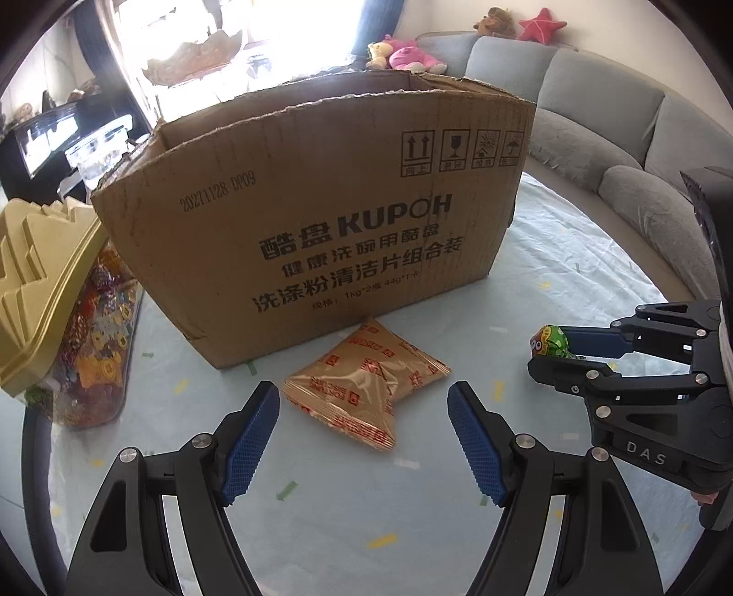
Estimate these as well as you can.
(1) Which is the closer of the two, the surface at column 335, row 298 or the surface at column 500, row 426?
Solution: That would be the surface at column 500, row 426.
(2) Looking at this photo, what's the depth of the surface at column 598, row 358?
Solution: The depth is 0.151 meters.
(3) Who's closer to the camera, the surface at column 354, row 327 or the surface at column 262, row 301?
Solution: Should be the surface at column 262, row 301.
(4) Distance of the surface at column 341, row 117 from the lens?
Solution: Its depth is about 0.088 meters.
(5) How far off is the surface at column 406, row 531 from the surface at column 262, row 301?
Solution: It's about 0.148 meters.
(6) how far apart the surface at column 341, row 117 and the surface at column 335, row 298
Solution: Somewhere around 0.104 meters.
(7) How far is the surface at column 406, row 531 from where the picture was taken?
Solution: Around 0.115 meters.
